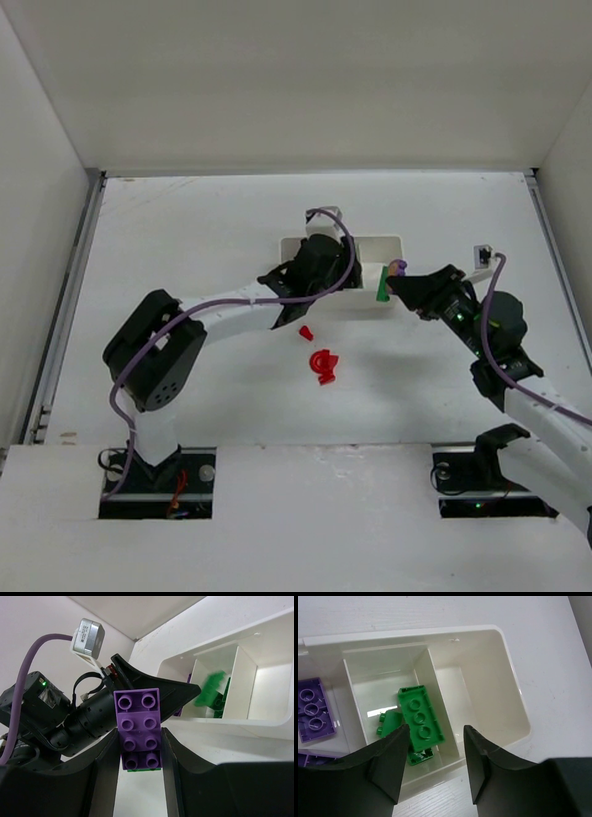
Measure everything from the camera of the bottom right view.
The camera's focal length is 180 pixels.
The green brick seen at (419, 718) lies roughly 6.5 cm from the fingertips.
